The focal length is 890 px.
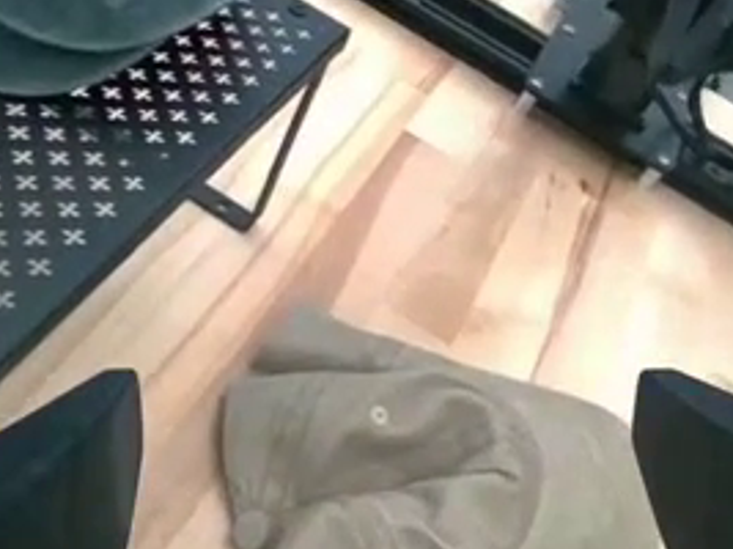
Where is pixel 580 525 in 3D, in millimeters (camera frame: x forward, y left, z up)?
(391, -92, -109)

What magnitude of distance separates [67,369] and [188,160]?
13.8cm

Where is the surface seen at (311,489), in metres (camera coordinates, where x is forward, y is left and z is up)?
(0.369, 0.023, -0.089)

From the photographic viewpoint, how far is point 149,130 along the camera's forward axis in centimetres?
30.1

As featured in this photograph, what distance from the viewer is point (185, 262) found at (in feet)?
1.48

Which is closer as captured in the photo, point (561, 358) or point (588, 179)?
point (561, 358)

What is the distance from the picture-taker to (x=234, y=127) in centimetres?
32.0

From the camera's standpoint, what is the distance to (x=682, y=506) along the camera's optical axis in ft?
0.32

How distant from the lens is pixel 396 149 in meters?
0.58

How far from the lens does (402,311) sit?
0.49 metres

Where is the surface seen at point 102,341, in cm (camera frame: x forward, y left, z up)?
(40.2, 12.1, -3.1)

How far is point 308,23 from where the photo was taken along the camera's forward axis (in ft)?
1.26

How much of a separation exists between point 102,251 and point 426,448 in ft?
0.59

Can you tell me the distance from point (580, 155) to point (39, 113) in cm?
46.2

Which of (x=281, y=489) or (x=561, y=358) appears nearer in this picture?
(x=281, y=489)

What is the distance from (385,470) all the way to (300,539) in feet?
0.20

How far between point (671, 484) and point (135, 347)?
0.34 metres

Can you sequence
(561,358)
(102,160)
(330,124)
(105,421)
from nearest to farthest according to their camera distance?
(105,421)
(102,160)
(561,358)
(330,124)

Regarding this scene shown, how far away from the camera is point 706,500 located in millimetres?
92

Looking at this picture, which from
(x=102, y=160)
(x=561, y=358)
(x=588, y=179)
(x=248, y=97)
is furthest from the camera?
(x=588, y=179)

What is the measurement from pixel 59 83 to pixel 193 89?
5.1cm

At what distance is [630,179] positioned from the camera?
0.67m
